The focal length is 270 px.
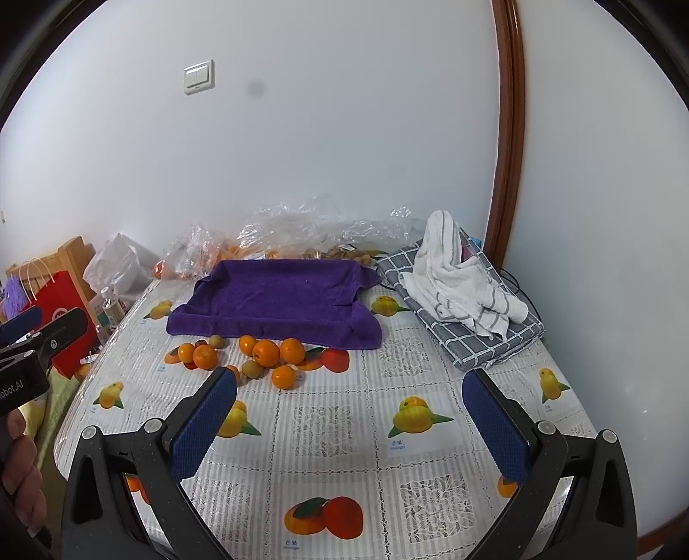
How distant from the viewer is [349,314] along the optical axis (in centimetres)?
46.8

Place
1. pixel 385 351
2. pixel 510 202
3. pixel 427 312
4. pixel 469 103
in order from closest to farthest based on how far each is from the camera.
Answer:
pixel 385 351
pixel 427 312
pixel 469 103
pixel 510 202

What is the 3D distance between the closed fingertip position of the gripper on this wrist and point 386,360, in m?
0.28

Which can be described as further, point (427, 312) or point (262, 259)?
point (262, 259)

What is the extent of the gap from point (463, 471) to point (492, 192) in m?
0.68

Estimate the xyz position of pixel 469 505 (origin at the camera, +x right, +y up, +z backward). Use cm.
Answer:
(13.2, -23.4, -20.0)

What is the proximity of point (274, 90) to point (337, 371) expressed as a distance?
62.3 cm

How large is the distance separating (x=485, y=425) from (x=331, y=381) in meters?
0.30

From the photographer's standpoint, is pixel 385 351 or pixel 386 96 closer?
pixel 385 351

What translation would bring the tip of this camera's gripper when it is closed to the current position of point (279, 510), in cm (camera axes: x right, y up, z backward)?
(-7.7, -19.6, -7.7)

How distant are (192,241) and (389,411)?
585 mm

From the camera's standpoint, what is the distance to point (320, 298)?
1.689 ft

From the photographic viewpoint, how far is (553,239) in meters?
0.45

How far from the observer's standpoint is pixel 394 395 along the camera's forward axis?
34.0 cm

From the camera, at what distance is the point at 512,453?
0.06m

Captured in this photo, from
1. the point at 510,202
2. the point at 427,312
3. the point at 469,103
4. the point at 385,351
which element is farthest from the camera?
the point at 510,202

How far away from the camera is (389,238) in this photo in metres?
0.58

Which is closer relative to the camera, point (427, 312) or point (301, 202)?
point (427, 312)

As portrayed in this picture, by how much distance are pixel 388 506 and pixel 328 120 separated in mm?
711

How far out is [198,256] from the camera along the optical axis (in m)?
0.57

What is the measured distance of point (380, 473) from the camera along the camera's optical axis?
0.812ft

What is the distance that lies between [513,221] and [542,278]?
0.19 meters

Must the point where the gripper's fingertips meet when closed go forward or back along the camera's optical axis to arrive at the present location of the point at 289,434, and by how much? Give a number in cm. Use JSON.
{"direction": "forward", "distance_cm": 16.0}

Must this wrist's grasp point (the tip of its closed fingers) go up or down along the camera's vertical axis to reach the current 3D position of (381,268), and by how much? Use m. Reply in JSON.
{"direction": "up", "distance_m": 0.091}

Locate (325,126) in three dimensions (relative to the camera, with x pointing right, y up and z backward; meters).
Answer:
(-0.056, 0.394, -0.533)

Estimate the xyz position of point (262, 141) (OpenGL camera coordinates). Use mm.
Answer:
(-211, 368, -544)

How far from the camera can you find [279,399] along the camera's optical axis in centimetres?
33.3
